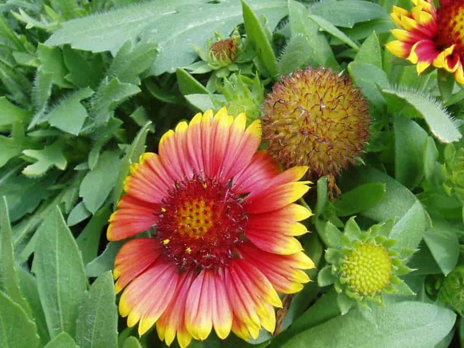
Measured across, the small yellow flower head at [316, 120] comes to 3.3 centimetres.
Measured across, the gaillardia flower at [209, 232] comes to 7.5 centimetres.
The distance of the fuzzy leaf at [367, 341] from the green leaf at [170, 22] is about 13.3 centimetres.
